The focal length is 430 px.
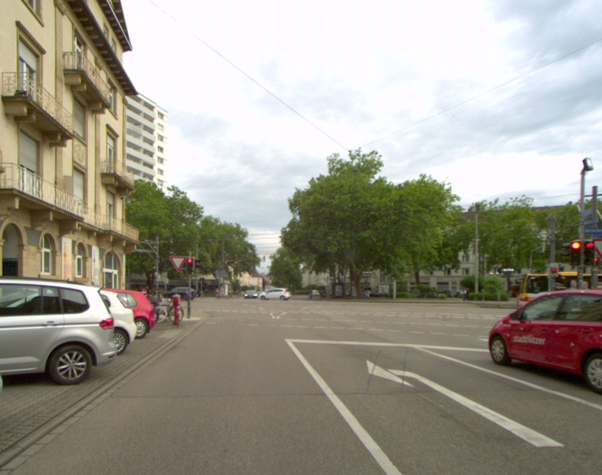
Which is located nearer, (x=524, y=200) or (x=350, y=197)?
(x=350, y=197)

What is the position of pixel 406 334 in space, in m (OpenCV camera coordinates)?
(3.46, 3.33, 14.78)

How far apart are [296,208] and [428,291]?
25.4m

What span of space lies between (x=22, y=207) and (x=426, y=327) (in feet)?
52.7

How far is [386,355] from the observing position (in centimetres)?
983

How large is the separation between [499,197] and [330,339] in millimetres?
80815

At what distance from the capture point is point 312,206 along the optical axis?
189 feet

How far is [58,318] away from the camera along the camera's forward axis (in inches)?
234

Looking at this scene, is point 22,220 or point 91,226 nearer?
point 22,220

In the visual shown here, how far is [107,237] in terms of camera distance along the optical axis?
2348 centimetres

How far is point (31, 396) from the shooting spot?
569 cm

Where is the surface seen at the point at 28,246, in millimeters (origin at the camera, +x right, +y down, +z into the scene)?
(-10858, 319, 15755)

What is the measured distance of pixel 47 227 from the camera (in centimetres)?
1740

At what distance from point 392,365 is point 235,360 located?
349 cm

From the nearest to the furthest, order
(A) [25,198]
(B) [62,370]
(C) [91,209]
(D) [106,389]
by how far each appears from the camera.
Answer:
(B) [62,370] < (D) [106,389] < (A) [25,198] < (C) [91,209]

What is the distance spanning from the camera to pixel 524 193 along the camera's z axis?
274 feet

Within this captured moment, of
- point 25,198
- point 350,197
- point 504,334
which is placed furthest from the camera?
point 350,197

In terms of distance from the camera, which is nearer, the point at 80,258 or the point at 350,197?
the point at 80,258

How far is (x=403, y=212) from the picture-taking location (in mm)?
55980

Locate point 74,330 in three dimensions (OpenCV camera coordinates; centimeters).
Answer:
(-352, 142, 605)

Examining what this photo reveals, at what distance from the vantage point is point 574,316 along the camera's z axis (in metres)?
7.16

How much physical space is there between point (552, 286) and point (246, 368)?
3815 centimetres

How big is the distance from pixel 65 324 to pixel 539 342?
7.56 meters
